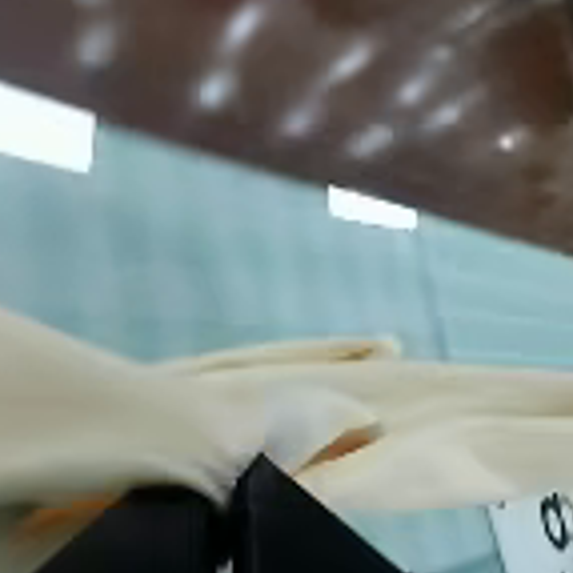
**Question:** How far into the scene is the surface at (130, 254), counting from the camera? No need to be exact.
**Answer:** Around 725 millimeters.

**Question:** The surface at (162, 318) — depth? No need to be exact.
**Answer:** The depth is 725 millimeters.

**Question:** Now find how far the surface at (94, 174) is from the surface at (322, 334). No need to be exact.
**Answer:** roughly 269 millimeters

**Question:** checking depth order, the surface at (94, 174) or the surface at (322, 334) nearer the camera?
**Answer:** The surface at (94, 174) is nearer the lens.

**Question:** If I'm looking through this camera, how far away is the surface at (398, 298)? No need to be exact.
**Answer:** I'd estimate 1003 millimeters.

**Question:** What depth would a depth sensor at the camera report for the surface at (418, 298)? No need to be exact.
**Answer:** Looks like 1036 millimeters.

